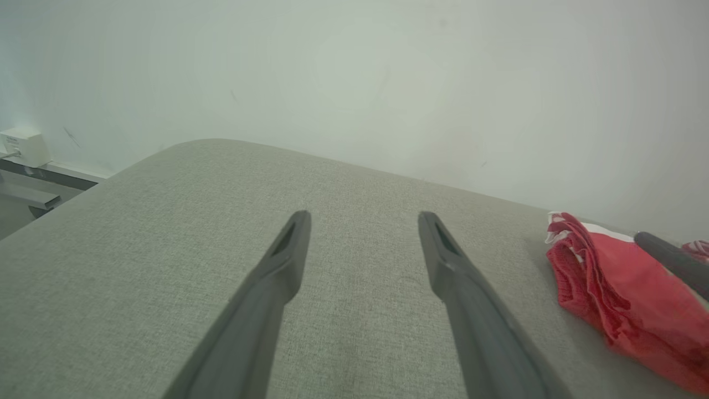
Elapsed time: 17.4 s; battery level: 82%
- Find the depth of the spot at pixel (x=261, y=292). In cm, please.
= 7.2
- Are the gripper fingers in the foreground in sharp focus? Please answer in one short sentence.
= No, the gripper fingers in the foreground appear somewhat blurred.
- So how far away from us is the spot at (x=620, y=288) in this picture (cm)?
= 21.4
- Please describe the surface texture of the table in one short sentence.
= The table surface has a fine, speckled grey texture.
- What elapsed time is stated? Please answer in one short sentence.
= The stated elapsed time is 17.4 s.
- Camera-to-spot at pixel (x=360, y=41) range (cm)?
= 51.4
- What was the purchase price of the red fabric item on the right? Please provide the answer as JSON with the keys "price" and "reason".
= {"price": null, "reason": "The purchase price cannot be determined from the photo."}
